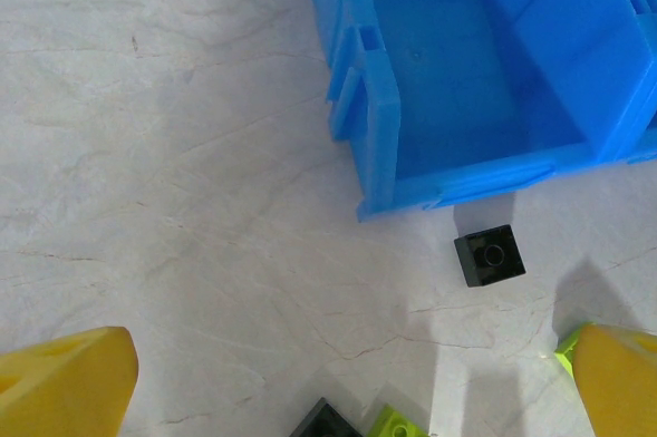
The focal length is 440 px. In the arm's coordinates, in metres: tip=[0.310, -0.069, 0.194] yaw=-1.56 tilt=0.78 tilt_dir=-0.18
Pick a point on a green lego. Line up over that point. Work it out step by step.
Green lego: pixel (393, 434)
Going straight down, the gripper lands at: (298, 334)
Error right in the picture ≈ 0.050 m
Error up in the picture ≈ -0.052 m
Picture right, in the arm's axes = (cos(yaw), sin(yaw)) = (cos(-1.56), sin(-1.56)) = (0.011, -1.000)
Picture up, in the arm's axes = (-sin(yaw), cos(yaw)) = (1.000, 0.011)
Move = error right × picture right + error up × picture up = 0.050 × (0.011, -1.000) + (-0.052) × (1.000, 0.011) = (-0.051, -0.051) m
New position = tip + move = (0.310, -0.069) + (-0.051, -0.051) = (0.259, -0.120) m
Distance to move = √((-0.051)² + (-0.051)²) = 0.072 m
Lined up to begin with (within 0.02 m)? 0.072 ≥ 0.02, so no
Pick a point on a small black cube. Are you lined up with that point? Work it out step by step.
Small black cube: pixel (489, 255)
Going straight down, the gripper lands at: (298, 334)
Error right in the picture ≈ 0.115 m
Error up in the picture ≈ 0.046 m
Picture right, in the arm's axes = (cos(yaw), sin(yaw)) = (cos(-1.56), sin(-1.56)) = (0.011, -1.000)
Picture up, in the arm's axes = (-sin(yaw), cos(yaw)) = (1.000, 0.011)
Move = error right × picture right + error up × picture up = 0.115 × (0.011, -1.000) + 0.046 × (1.000, 0.011) = (0.047, -0.114) m
New position = tip + move = (0.310, -0.069) + (0.047, -0.114) = (0.357, -0.183) m
Distance to move = √(0.047² + (-0.114)²) = 0.123 m
Lined up (within 0.02 m)? 0.123 ≥ 0.02, so no
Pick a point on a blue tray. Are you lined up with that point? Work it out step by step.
Blue tray: pixel (504, 50)
Going straight down, the gripper lands at: (298, 334)
Error right in the picture ≈ 0.141 m
Error up in the picture ≈ 0.194 m
Picture right, in the arm's axes = (cos(yaw), sin(yaw)) = (cos(-1.56), sin(-1.56)) = (0.011, -1.000)
Picture up, in the arm's axes = (-sin(yaw), cos(yaw)) = (1.000, 0.011)
Move = error right × picture right + error up × picture up = 0.141 × (0.011, -1.000) + 0.194 × (1.000, 0.011) = (0.196, -0.139) m
New position = tip + move = (0.310, -0.069) + (0.196, -0.139) = (0.506, -0.208) m
Distance to move = √(0.196² + (-0.139)²) = 0.240 m
Lined up (within 0.02 m)? 0.240 ≥ 0.02, so no
